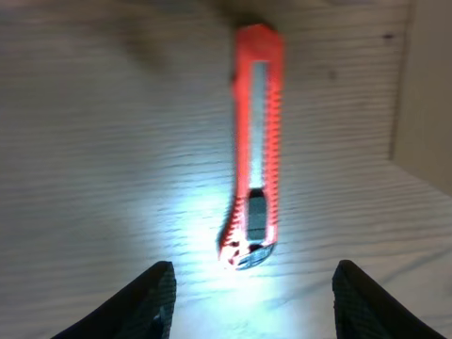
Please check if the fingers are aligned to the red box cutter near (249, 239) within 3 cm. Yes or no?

No.

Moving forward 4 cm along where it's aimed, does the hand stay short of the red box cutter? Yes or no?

Yes.

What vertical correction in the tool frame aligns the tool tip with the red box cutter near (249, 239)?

Down: 5.1 cm.

